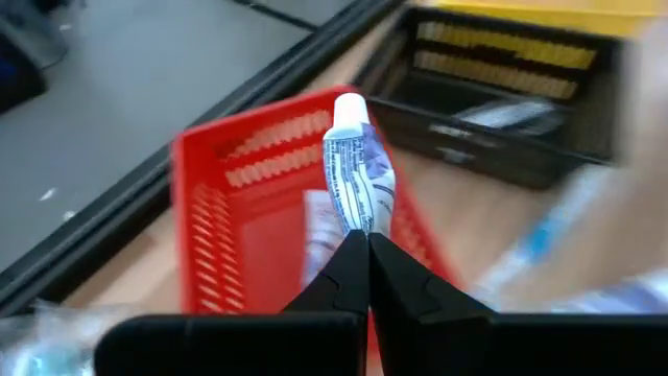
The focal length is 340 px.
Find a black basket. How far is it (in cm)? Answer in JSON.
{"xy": [455, 62], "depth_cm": 27.5}
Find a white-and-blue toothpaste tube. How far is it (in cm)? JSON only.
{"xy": [527, 254], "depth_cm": 18.8}
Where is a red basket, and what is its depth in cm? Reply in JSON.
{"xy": [246, 157], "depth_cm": 22.0}
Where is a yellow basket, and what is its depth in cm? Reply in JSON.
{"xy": [613, 17], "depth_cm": 23.1}
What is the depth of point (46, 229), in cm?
121.3
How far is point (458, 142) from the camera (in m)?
0.213
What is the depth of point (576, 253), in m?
0.195
